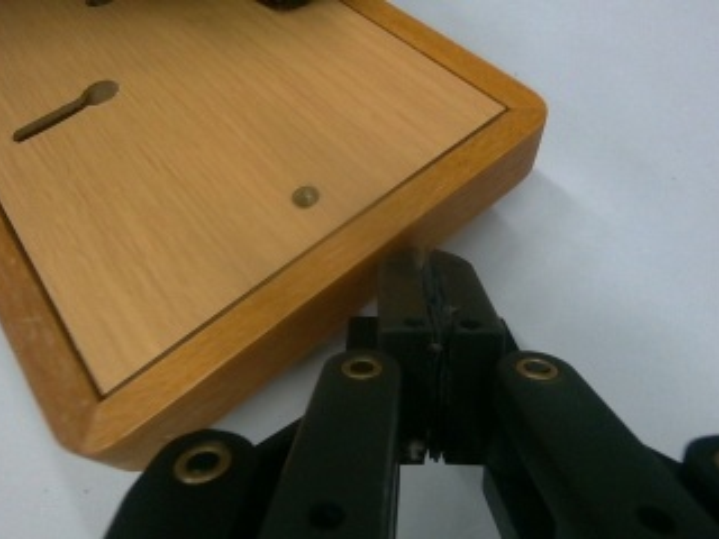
Which is closer: the point at [654, 268], the point at [268, 427]? -> the point at [268, 427]
I'm wondering how far the point at [497, 158] is from the small brass stud at pixel [306, 196]. Don't use digits. -> five centimetres
Please estimate how far the point at [589, 344] lies from the point at [654, 268]. Don't use digits. -> three centimetres
